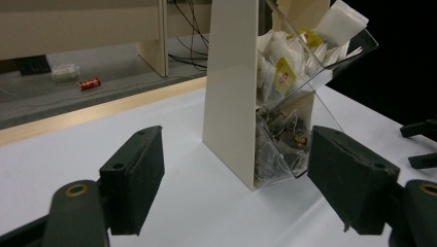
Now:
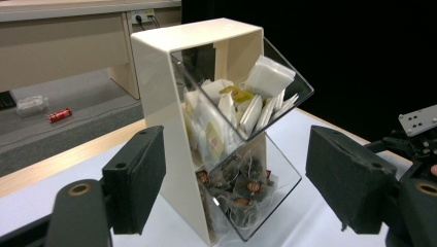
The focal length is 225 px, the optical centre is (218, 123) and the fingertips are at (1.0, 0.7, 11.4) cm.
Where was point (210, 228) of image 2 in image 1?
[256, 172]
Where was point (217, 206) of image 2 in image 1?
[272, 146]
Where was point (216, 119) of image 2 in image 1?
[291, 54]
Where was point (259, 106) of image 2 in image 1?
[323, 55]
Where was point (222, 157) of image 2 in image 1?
[288, 93]
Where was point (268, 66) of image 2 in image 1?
[344, 10]
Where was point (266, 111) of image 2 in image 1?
[331, 58]
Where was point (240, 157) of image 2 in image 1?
[286, 115]
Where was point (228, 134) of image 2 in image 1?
[300, 69]
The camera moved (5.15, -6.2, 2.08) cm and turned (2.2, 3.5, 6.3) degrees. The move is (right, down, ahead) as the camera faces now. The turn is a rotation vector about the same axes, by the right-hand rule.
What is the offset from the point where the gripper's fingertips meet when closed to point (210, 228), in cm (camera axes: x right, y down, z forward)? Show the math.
In image 1: (256, 172)
Lens distortion: small
Without the rotation = (256, 172) rotated by (-2.2, -3.5, -6.3) degrees = (248, 177)
Shift in y = 177 - 228 = -51 px
Pixels from centre = 177 - 123 = 54 px
Depth = (focal length × move down - pixels from centre × move ahead) / shift = (225 × (-6.2) - 54 × 2.08) / (-51) = (-1395 - 112.32) / (-51) = -1507.32 / (-51) = 29.6 cm
Right of the camera ≈ -1.0 cm
Down from the camera ≈ 14.0 cm
From the fingertips = (right, down, depth) - fingertips = (-1.0, 14.0, 29.6) - (1.0, 0.7, 11.4) = (-2.0, 13.3, 18.2) cm
Between the fingers? no
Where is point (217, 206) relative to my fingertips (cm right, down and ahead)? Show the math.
In image 1: (272, 146)
Lens distortion: small
Without the rotation = (272, 146) rotated by (-2.2, -3.5, -6.3) degrees = (261, 149)
Shift in y = 149 - 206 = -57 px
Pixels from centre = 149 - 123 = 26 px
Depth = (focal length × move down - pixels from centre × move ahead) / shift = (225 × (-6.2) - 26 × 2.08) / (-57) = (-1395 - 54.08) / (-57) = -1449.08 / (-57) = 25.4 cm
Right of the camera = (x - centre x) × depth / focal length = (217 - 218) × 25.4 / 225 = -0.1 cm
Down from the camera = (y - centre y) × depth / focal length = (206 - 123) × 25.4 / 225 = 9.4 cm
From the fingertips = (right, down, depth) - fingertips = (-0.1, 9.4, 25.4) - (1.0, 0.7, 11.4) = (-1.1, 8.7, 14.0) cm
Between the fingers? no
